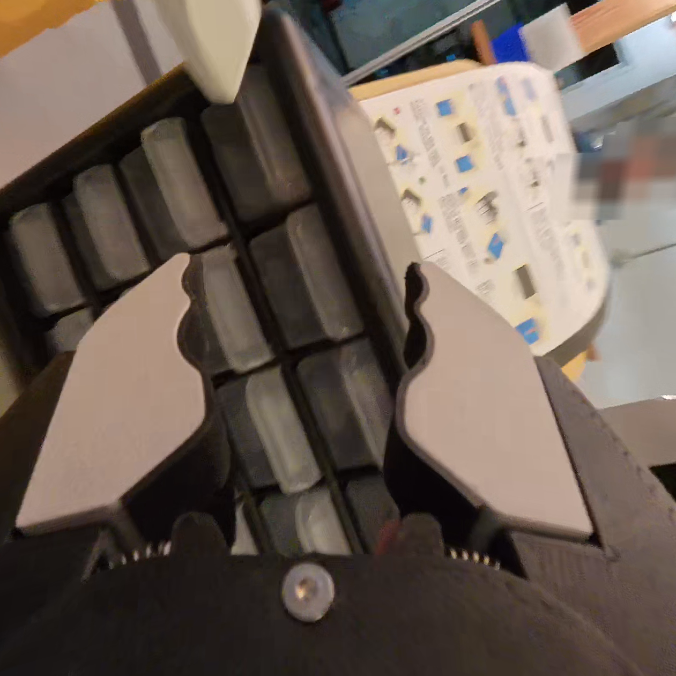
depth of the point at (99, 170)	19.2cm
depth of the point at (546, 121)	48.8cm
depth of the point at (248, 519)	22.1cm
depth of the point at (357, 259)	16.3cm
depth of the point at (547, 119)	48.9cm
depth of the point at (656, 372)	434.4cm
